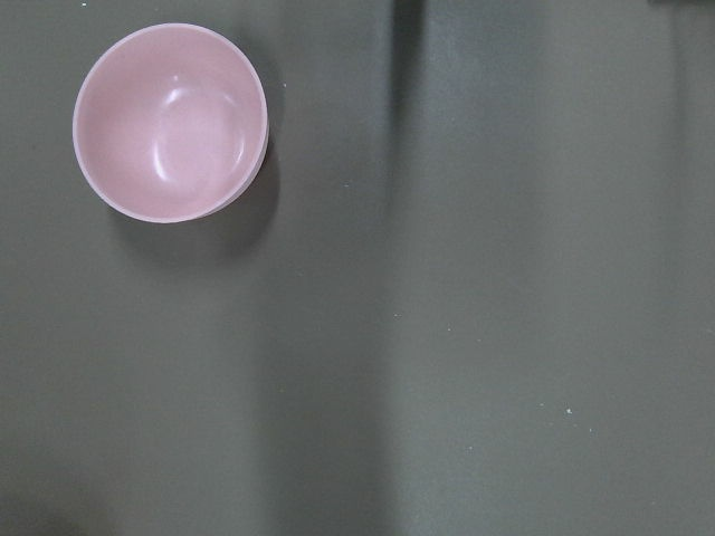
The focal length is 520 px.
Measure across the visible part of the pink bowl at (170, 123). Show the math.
Real size ≈ 13.4 cm
Edges: (170, 24), (170, 221)
Size in the image = 221 - 24 = 197 px
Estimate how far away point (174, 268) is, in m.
0.395
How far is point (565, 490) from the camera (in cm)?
35.7
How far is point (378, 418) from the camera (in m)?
0.373
